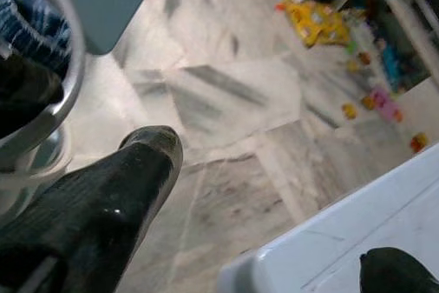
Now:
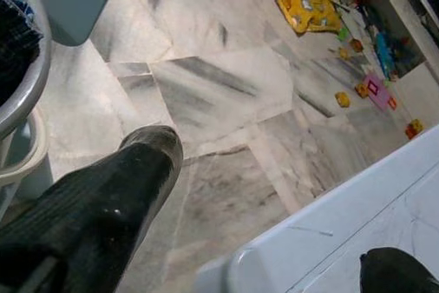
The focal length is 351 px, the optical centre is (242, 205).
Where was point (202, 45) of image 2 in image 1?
[214, 55]
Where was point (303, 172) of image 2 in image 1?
[308, 181]
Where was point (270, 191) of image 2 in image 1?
[275, 199]
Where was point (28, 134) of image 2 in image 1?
[56, 137]
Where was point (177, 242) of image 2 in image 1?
[184, 245]
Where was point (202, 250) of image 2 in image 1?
[208, 254]
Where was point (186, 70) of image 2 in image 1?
[197, 78]
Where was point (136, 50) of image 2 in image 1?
[151, 58]
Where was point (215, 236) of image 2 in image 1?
[221, 240]
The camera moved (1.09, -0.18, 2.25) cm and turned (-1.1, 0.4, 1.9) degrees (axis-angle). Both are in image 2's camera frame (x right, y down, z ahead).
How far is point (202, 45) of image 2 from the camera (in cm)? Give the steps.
Match in image 1: (214, 55)
Lens distortion: small
Corrected for the turn = (214, 55) rotated by (1.1, -0.4, -1.9) degrees = (206, 48)
Disparity in x = 206 − 202 = 4 px, too small to triangulate
Depth ≈ 120.6 cm
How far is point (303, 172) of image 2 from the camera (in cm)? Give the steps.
Match in image 1: (308, 181)
Lens distortion: small
Corrected for the turn = (308, 181) rotated by (1.1, -0.4, -1.9) degrees = (305, 172)
Disparity in x = 305 − 303 = 2 px, too small to triangulate
Depth ≈ 127.9 cm
